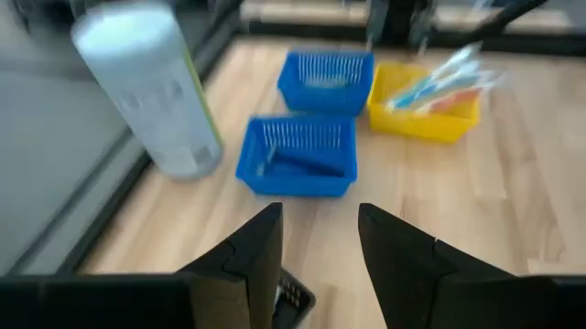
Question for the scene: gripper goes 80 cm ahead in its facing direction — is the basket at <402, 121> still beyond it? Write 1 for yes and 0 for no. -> 0
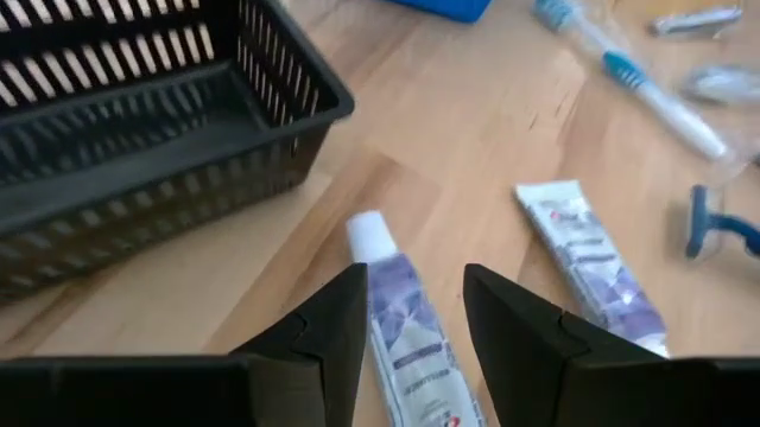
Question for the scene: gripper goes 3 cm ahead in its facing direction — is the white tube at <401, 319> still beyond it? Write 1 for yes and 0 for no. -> 0
